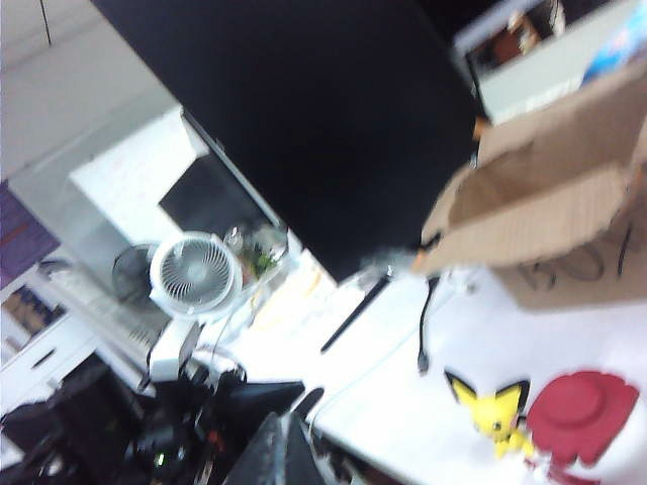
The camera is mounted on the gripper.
Which is closer: the point at (569, 238), the point at (333, 23)?
A. the point at (333, 23)
B. the point at (569, 238)
B
What is the distance between the camera and the point at (485, 417)?
A. 175mm
B. 345mm
C. 682mm
D. 88mm
B
How far from the camera would you say the point at (327, 442) is?
A. 544mm
B. 862mm
A
How far into the scene is the point at (229, 345), counting from the camera?
A. 2154mm
B. 1151mm
B
Along the viewing direction, how far away is the point at (79, 422)?
A. 98mm
B. 403mm
C. 815mm
D. 199mm
B
Camera-to-point at (56, 346) range?
A. 2652mm
B. 752mm
C. 1742mm
D. 1145mm
A
Distance between the point at (569, 238) and the point at (79, 422) please
A. 701mm
B. 424mm
B
